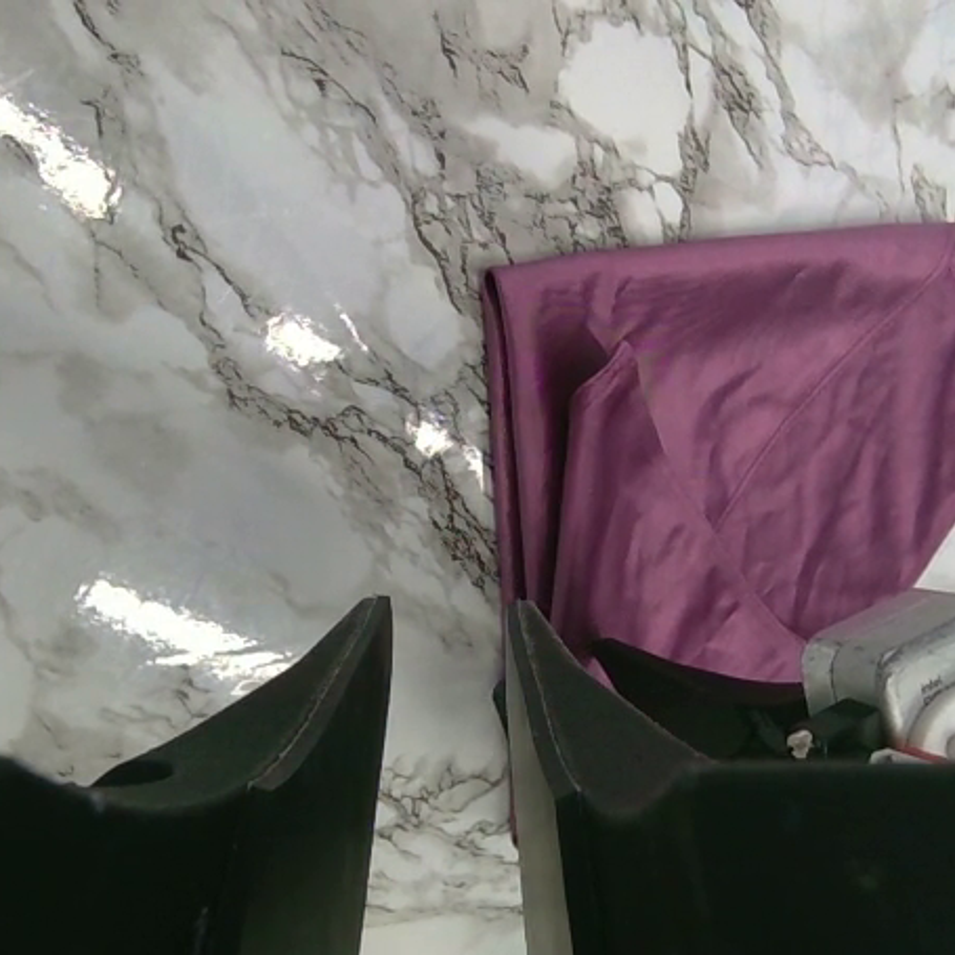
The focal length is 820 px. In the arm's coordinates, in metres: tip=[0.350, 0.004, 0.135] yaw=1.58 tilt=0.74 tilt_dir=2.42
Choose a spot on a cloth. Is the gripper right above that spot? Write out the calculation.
Cloth: at (750, 429)
Where the gripper would land: (253, 462)
Offset right in the picture ≈ 0.208 m
Offset up in the picture ≈ -0.016 m (measured in the arm's xy plane; from this camera angle, the point appears above the landing spot)
Picture right, in the arm's axes = (cos(yaw), sin(yaw)) = (cos(1.58), sin(1.58)) = (-0.009, 1.000)
Picture up, in the arm's axes = (-sin(yaw), cos(yaw)) = (-1.000, -0.009)
Move = offset right * picture right + offset up * picture up = 0.208 * (-0.009, 1.000) + (-0.016) * (-1.000, -0.009) = (0.014, 0.208) m
Goal = tip + move = (0.350, 0.004) + (0.014, 0.208) = (0.364, 0.212) m
Distance to move = sqrt(0.014^2 + 0.208^2) = 0.208 m
Lined up (within 0.02 m)? 0.208 >= 0.02, so no
